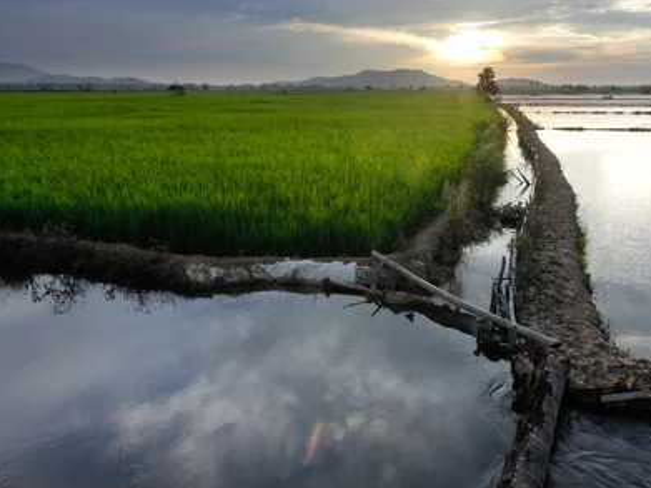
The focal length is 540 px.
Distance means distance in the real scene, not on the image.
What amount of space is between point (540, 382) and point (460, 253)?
13.0 feet

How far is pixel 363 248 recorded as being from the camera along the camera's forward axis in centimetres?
658

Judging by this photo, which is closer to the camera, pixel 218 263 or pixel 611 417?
pixel 611 417

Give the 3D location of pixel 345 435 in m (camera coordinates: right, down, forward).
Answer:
(0.15, 1.33, 3.81)

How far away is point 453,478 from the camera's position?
11.0 feet

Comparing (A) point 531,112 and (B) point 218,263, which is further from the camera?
(A) point 531,112

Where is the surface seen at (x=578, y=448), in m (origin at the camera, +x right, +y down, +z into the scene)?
(1.71, 1.38, 3.51)

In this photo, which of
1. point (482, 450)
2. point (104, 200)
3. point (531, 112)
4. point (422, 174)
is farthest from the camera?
point (531, 112)

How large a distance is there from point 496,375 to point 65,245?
543 centimetres

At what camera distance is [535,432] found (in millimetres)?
3211

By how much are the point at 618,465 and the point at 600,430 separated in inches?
14.2

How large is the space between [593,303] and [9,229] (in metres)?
7.47

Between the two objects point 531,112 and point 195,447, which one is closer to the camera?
point 195,447

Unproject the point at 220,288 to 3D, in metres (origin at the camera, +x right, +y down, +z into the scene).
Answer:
(-1.18, 0.51, 6.42)

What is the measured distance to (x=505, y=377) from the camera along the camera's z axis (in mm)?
4481

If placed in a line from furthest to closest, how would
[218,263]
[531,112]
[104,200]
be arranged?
[531,112], [104,200], [218,263]

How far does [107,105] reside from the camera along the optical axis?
33.1 m

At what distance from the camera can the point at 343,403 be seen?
13.8ft

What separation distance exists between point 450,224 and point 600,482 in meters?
4.80

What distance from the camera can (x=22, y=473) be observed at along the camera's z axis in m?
3.67

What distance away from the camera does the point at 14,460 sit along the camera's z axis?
381 cm

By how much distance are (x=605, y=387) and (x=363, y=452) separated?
1831 millimetres

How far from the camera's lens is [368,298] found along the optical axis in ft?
19.5
